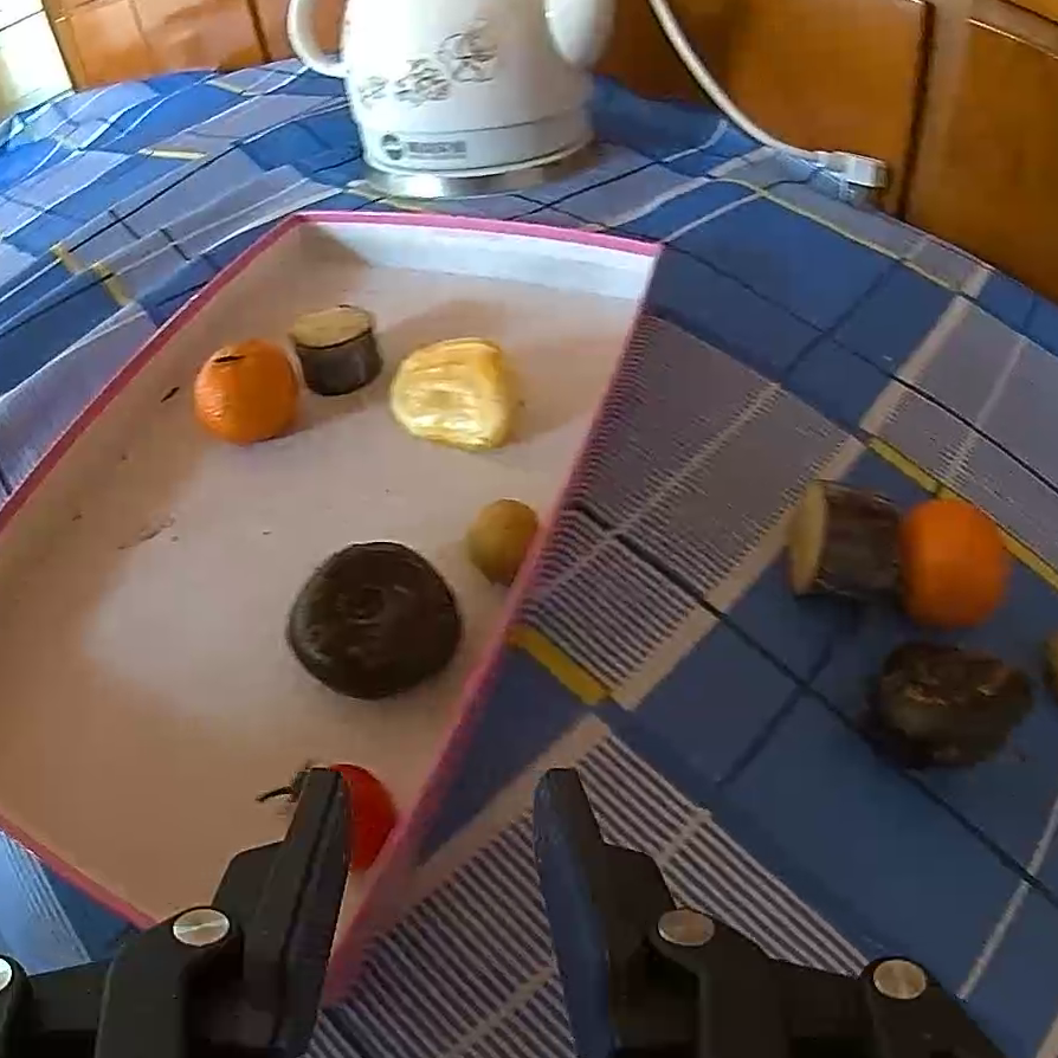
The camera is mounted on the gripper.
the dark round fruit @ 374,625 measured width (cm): 4.3
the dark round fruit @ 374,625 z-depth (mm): 192
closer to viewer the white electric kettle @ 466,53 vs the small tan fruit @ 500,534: small tan fruit
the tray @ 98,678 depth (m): 0.222
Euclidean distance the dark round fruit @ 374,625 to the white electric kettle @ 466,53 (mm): 325
